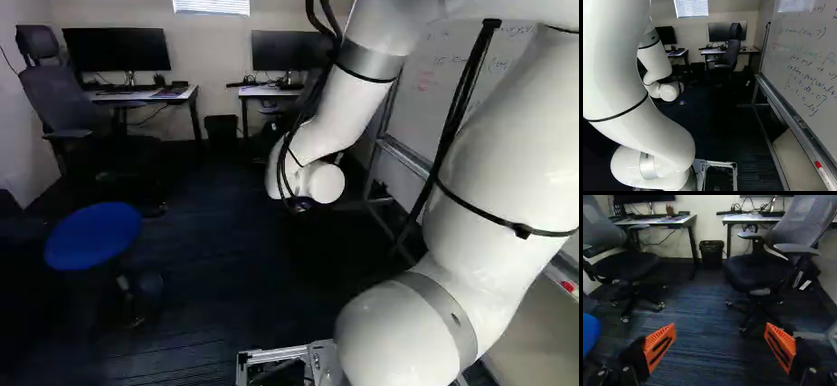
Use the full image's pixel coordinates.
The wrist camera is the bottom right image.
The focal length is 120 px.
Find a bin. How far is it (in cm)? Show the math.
Pixel: (712, 253)
Edge pixels: (711, 240), (711, 268)
Size in the image = 268 - 240 = 28 px
Actual size ~ 41.9 cm
Distance from the camera = focal length * actual size / size in the image = 120 * 41.9 / 28 = 179.6 cm
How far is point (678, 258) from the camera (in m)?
2.170
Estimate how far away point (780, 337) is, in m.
0.137
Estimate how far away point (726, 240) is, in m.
1.840
